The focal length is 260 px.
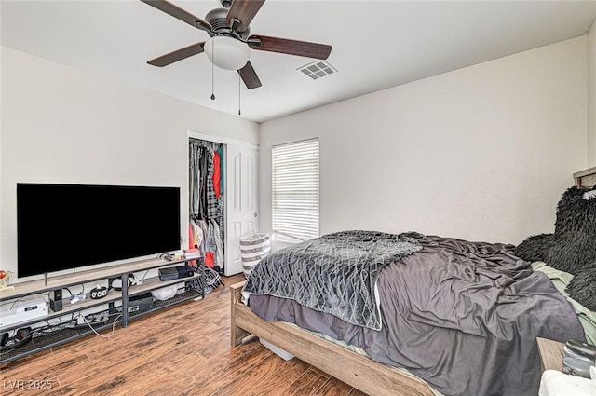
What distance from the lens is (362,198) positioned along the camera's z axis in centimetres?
351

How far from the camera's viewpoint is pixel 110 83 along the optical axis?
2893mm

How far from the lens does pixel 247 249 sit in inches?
154

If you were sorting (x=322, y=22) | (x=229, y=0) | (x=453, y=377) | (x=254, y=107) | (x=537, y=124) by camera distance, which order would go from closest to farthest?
(x=453, y=377) → (x=229, y=0) → (x=322, y=22) → (x=537, y=124) → (x=254, y=107)

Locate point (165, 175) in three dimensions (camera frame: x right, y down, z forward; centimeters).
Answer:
(-172, -29, 338)

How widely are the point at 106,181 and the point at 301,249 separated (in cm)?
234

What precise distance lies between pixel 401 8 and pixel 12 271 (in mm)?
3874

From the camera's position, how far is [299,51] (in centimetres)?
177

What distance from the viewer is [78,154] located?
2686mm

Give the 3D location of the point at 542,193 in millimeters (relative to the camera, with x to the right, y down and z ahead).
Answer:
(2260, -43, 2406)

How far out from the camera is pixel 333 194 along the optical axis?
378 centimetres

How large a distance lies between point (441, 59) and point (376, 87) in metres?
0.79

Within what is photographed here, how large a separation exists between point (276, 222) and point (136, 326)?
8.10ft

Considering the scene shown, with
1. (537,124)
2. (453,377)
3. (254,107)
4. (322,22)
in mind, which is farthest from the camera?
(254,107)

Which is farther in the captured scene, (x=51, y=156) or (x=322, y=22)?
(x=51, y=156)

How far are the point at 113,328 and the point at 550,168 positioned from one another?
4.39 m

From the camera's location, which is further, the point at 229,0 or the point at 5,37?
the point at 5,37

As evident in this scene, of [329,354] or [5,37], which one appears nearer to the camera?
[329,354]

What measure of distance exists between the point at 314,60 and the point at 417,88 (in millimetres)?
1347

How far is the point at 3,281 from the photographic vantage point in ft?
7.09

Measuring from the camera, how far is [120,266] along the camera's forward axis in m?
2.83

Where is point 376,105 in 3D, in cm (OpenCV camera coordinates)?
(102, -120, 338)

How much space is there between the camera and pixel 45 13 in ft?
6.19
